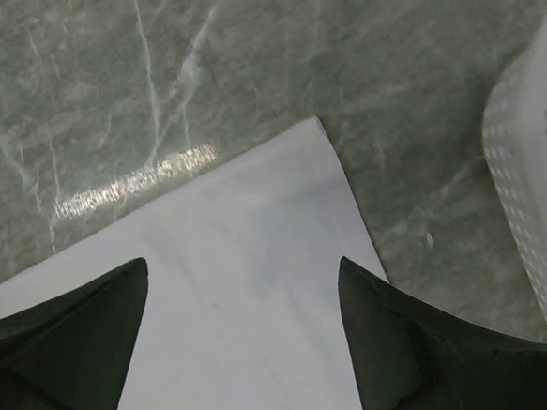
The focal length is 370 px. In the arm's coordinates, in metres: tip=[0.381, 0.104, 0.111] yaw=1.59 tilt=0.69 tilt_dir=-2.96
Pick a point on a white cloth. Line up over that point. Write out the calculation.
White cloth: at (241, 365)
Spot straight below the gripper: (268, 222)
Offset right in the picture ≈ -0.019 m
Offset up in the picture ≈ -0.108 m
Picture right, in the arm's axes = (cos(yaw), sin(yaw)) = (cos(1.59), sin(1.59)) = (-0.019, 1.000)
Picture up, in the arm's axes = (-sin(yaw), cos(yaw)) = (-1.000, -0.019)
Move = offset right · picture right + offset up · picture up = -0.019 · (-0.019, 1.000) + (-0.108) · (-1.000, -0.019) = (0.108, -0.017) m
Target = tip + move = (0.381, 0.104) + (0.108, -0.017) = (0.489, 0.087) m
Distance to move = √(0.108² + (-0.017)²) = 0.109 m
Lined up before moving (within 0.02 m)? 0.109 ≥ 0.02, so no
